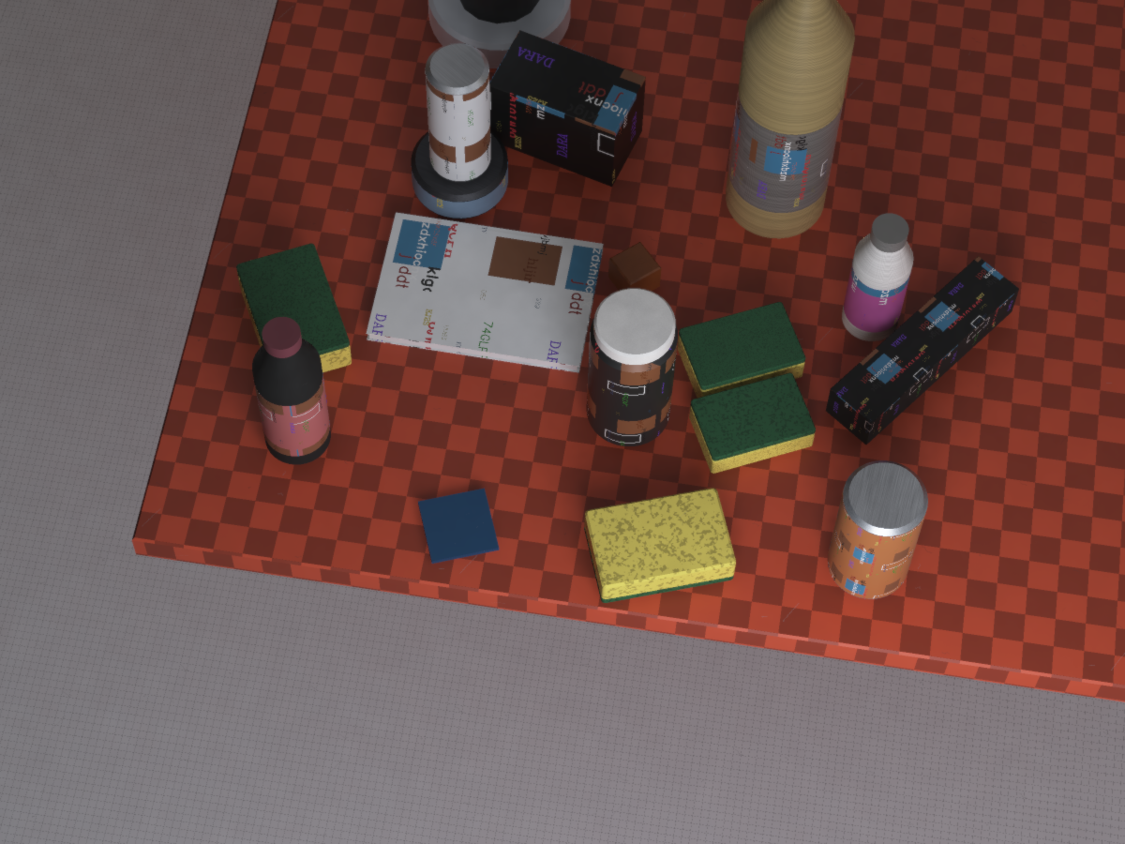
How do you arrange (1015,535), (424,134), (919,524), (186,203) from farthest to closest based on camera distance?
1. (186,203)
2. (424,134)
3. (1015,535)
4. (919,524)

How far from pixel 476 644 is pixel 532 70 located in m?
0.897

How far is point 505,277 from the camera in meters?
2.176

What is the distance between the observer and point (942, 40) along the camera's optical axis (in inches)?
91.36

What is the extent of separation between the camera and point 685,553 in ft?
6.653

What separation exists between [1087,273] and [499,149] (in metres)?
0.524

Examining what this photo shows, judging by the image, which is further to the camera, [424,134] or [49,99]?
[49,99]

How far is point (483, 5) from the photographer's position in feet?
7.418

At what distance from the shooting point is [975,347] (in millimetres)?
2161

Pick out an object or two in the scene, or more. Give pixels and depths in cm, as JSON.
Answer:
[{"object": "sponge", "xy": [741, 350], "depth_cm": 212.0}, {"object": "box", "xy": [566, 108], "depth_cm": 217.6}]

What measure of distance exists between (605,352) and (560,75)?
12.56 inches

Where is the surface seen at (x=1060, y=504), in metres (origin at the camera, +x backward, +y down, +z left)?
(-2.088, 0.069, -0.412)

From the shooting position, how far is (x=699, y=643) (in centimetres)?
289.6

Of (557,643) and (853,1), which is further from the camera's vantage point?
(557,643)

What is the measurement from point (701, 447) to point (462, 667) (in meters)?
0.846

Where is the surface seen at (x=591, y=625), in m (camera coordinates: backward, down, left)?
(-2.905, 0.234, -0.033)

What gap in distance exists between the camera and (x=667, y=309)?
200.1 centimetres

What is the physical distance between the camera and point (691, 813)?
110.06 inches
